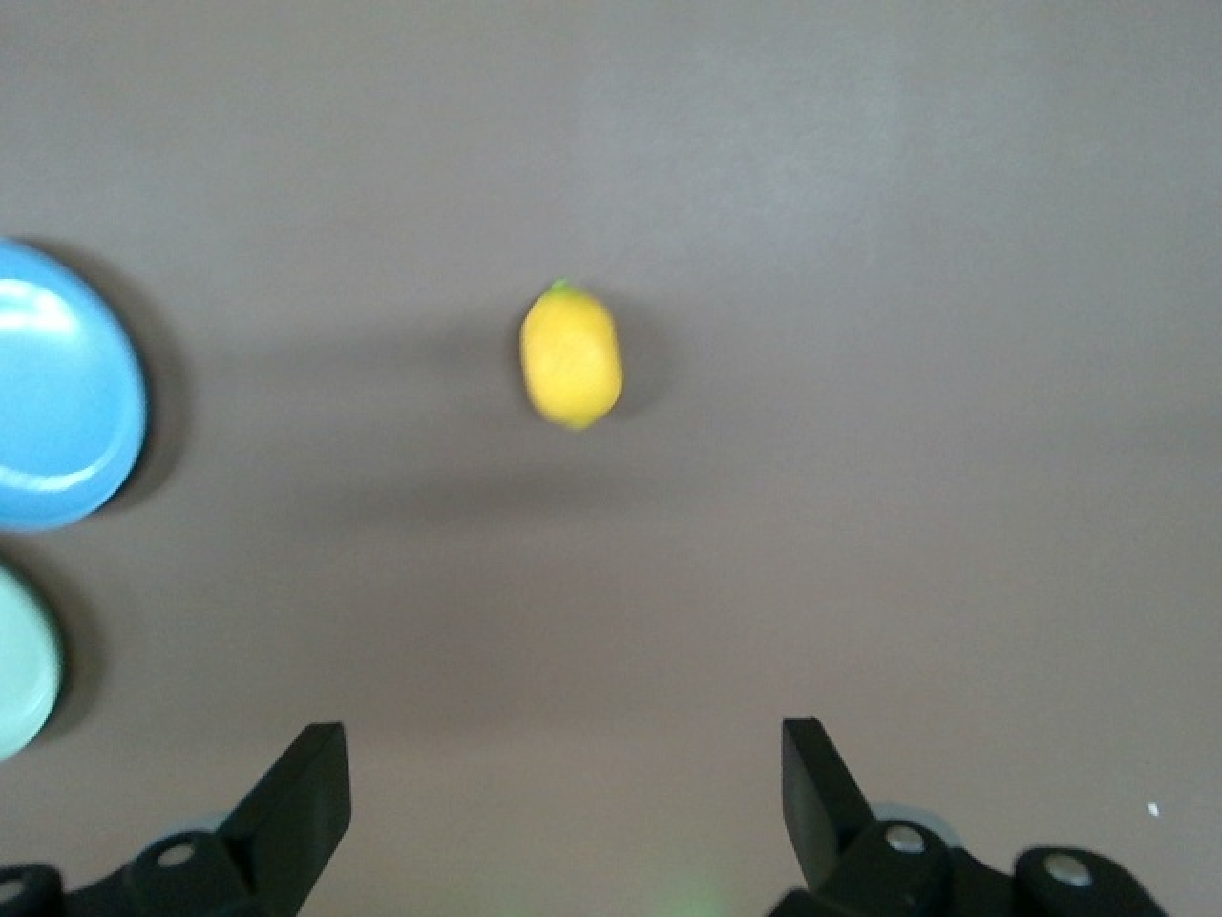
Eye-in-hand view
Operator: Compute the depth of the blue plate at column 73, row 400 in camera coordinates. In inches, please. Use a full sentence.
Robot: The depth of the blue plate at column 73, row 400 is 20.1in.
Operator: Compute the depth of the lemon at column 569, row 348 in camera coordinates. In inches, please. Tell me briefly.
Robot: The depth of the lemon at column 569, row 348 is 17.7in.
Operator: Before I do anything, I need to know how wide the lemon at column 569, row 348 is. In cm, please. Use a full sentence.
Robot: A grasp on the lemon at column 569, row 348 requires a jaw opening of about 6.1cm.
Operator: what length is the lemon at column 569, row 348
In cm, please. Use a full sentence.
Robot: The length of the lemon at column 569, row 348 is about 9.6cm.
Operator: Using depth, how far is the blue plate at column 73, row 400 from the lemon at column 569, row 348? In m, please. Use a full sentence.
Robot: The distance separating the blue plate at column 73, row 400 and the lemon at column 569, row 348 is roughly 0.357m.
